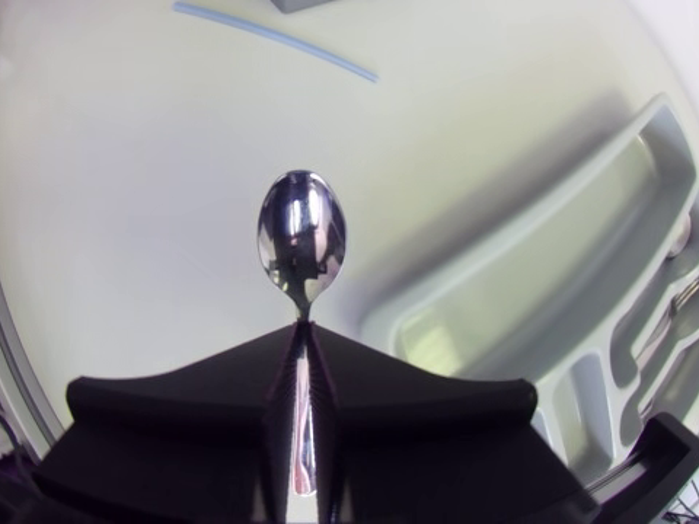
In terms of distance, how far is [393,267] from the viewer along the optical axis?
0.188m

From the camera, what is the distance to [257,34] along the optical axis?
18.6 cm

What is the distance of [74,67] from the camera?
16.9 cm

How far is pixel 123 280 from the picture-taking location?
0.559 feet

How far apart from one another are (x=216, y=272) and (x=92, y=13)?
289mm

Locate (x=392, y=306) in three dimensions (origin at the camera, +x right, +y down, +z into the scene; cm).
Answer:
(2.0, 2.0, 15.2)

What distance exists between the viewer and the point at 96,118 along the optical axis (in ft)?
0.561

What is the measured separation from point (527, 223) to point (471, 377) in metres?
0.098

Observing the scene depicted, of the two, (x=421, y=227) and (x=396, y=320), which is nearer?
(x=396, y=320)

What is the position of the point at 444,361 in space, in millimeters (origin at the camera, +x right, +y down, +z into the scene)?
(58, 60, 188)

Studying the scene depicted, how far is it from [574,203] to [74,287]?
0.359 m

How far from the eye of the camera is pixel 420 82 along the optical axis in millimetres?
197

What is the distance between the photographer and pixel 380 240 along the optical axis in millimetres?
188

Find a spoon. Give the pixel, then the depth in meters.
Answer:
(302, 239), 0.102 meters

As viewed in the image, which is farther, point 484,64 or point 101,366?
point 484,64

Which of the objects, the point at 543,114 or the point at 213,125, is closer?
the point at 213,125

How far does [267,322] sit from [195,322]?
0.140 feet

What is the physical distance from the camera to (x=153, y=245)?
17.4cm
